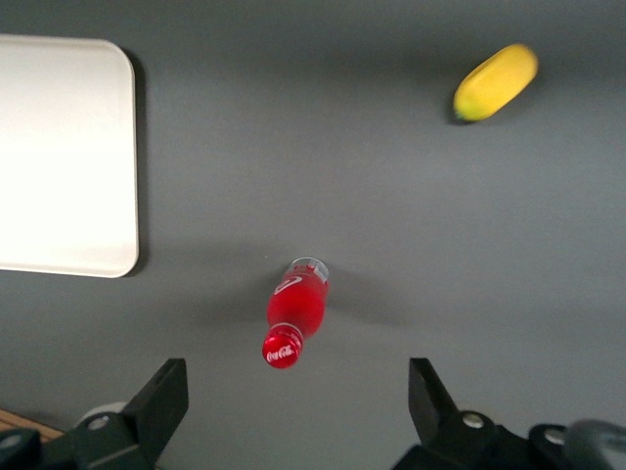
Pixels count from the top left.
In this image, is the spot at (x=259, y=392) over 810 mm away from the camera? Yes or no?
No
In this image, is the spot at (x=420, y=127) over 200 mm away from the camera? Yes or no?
Yes
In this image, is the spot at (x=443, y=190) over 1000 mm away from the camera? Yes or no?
No
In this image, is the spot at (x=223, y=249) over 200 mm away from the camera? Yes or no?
Yes
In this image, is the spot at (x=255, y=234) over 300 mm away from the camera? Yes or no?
Yes
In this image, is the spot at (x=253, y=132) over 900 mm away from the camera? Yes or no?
No
